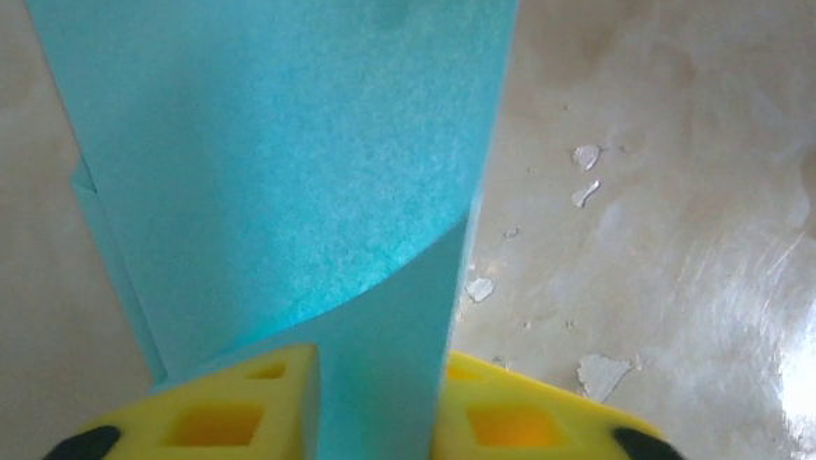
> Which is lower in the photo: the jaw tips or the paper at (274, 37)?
The jaw tips are lower in the photo.
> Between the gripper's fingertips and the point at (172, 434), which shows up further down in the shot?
In the shot, the point at (172, 434) appears further down.
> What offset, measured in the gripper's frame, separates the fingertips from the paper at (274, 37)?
19mm to the left, 46mm up and 47mm forward in the hand's frame.
